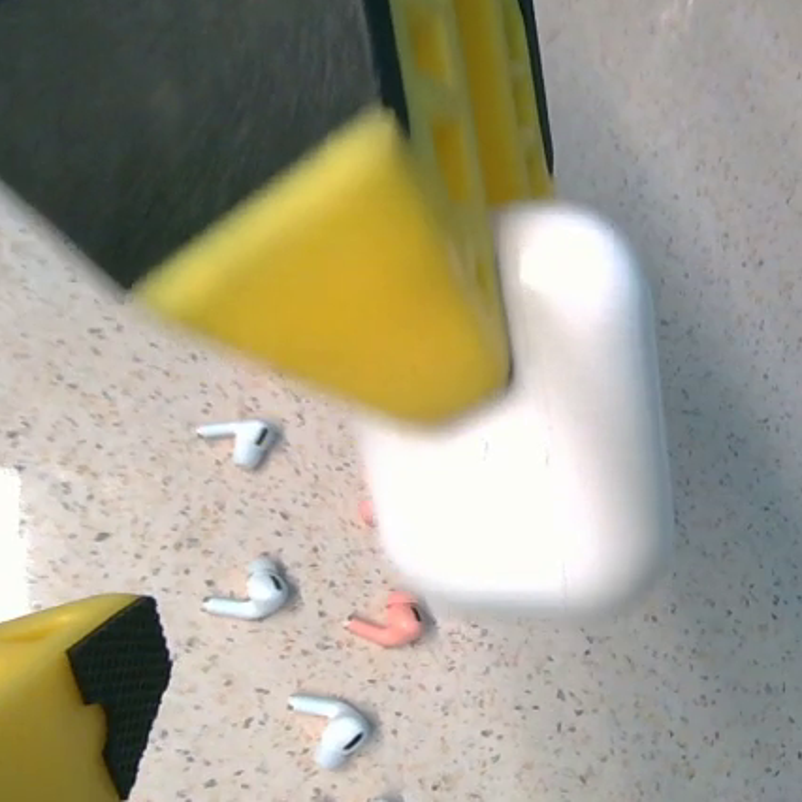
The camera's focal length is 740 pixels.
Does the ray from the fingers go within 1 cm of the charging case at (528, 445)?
No
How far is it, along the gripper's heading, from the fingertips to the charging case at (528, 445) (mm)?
Roughly 10 mm ahead of the tips.
